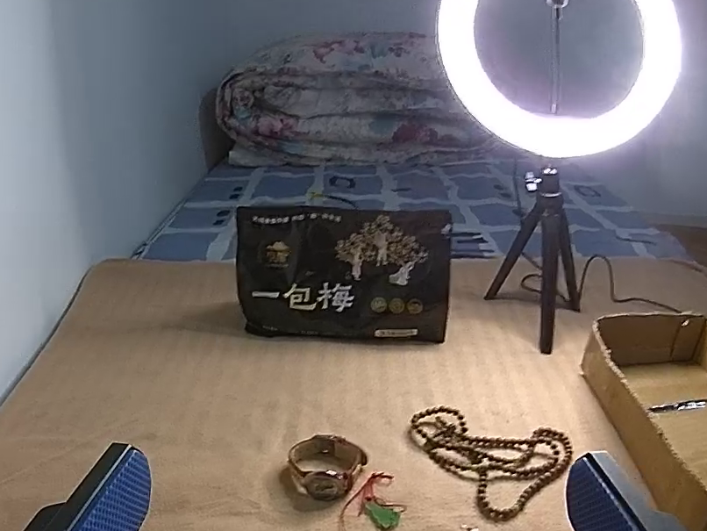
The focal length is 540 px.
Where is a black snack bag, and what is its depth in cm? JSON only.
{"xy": [347, 285], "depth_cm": 59.5}
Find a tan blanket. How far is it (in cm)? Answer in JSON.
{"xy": [194, 417], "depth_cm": 49.2}
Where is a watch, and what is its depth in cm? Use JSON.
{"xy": [323, 470], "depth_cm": 43.4}
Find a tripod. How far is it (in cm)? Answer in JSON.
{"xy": [550, 225], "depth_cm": 58.4}
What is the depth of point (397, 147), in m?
1.324
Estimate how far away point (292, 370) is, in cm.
56.1
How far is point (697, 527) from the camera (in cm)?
32.0
